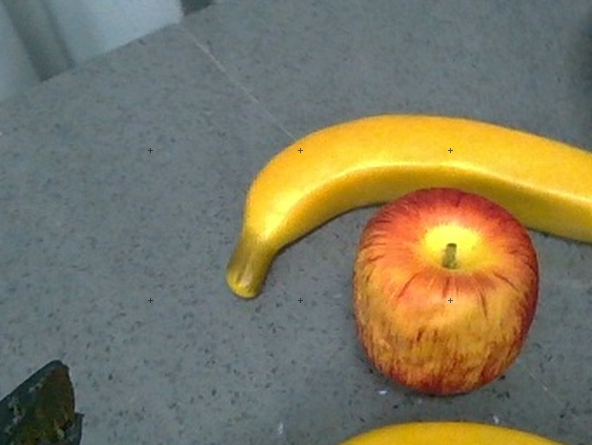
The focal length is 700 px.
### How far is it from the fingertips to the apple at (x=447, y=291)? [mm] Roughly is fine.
About 134 mm straight-line.

